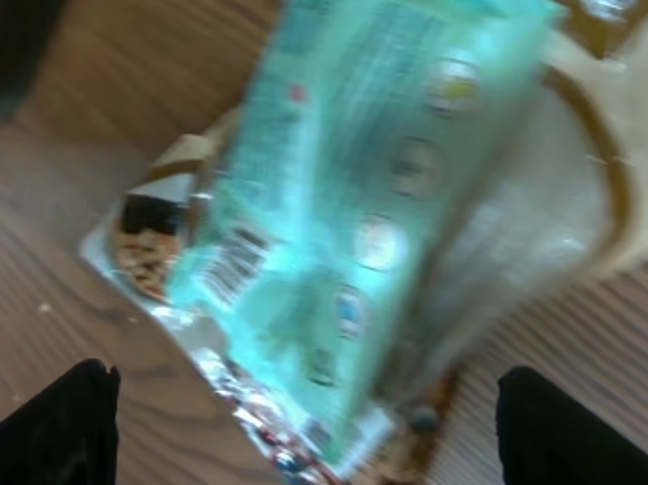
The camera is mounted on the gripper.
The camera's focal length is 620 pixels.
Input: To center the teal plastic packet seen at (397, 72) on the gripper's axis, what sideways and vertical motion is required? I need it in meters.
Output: 0.017 meters to the right / 0.033 meters up
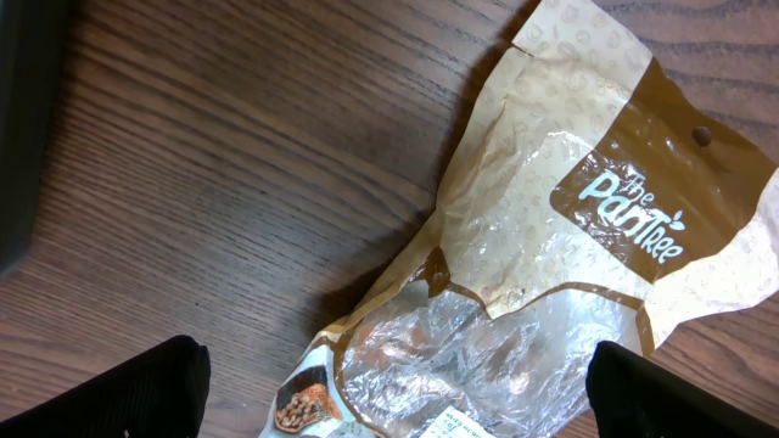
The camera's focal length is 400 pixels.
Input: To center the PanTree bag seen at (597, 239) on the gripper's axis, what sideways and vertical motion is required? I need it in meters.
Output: 0.077 meters to the right / 0.001 meters up
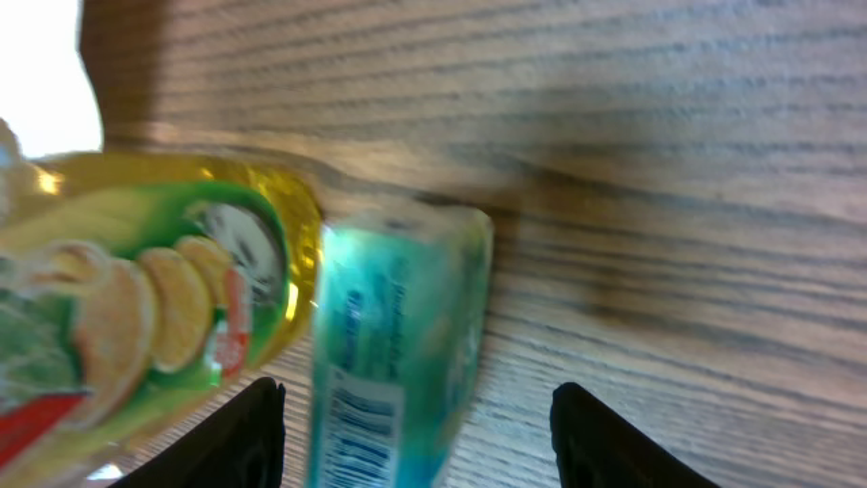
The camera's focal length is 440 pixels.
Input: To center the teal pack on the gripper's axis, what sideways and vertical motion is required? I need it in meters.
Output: 0.005 meters to the left / 0.031 meters up
